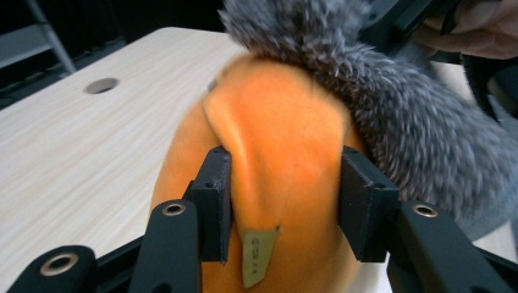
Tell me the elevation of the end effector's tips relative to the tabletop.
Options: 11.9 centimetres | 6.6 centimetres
11.9 centimetres

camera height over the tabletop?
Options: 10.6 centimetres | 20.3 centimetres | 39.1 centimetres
20.3 centimetres

